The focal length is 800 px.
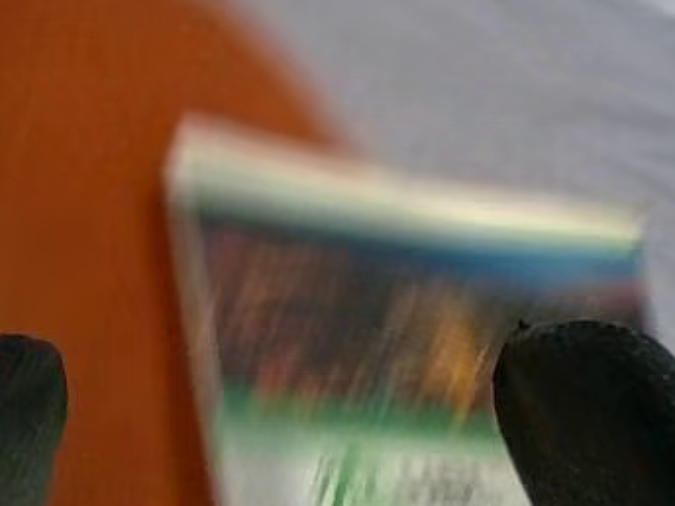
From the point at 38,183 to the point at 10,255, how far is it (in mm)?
31

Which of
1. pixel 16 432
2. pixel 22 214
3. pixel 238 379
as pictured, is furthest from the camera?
pixel 22 214

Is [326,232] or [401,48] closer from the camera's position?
[326,232]

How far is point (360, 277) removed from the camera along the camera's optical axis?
0.825 feet

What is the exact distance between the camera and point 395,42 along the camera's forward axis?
1.900ft

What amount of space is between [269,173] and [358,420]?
0.279 feet

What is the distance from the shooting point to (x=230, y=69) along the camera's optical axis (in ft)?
1.15

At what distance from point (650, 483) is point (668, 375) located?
13mm

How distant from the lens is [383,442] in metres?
0.22

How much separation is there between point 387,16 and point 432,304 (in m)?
0.38

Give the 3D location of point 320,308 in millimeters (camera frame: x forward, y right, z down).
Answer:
(234, -5, 17)

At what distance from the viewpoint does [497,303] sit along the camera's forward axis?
11.03 inches

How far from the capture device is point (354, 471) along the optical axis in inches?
8.16

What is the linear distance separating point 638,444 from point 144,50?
11.57 inches

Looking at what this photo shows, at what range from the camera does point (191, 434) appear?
21.2 centimetres

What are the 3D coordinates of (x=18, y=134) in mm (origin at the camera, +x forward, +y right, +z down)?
(271, -112, -42)

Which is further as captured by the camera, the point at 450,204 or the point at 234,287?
the point at 450,204

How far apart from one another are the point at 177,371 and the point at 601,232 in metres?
0.19

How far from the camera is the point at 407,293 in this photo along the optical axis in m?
0.26

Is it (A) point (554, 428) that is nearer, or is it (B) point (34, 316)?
(A) point (554, 428)

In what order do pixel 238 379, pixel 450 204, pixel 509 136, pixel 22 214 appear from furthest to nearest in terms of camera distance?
pixel 509 136
pixel 450 204
pixel 22 214
pixel 238 379

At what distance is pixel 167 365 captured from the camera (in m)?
0.22

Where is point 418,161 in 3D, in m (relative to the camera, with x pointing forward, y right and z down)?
(0.508, 0.049, -0.056)
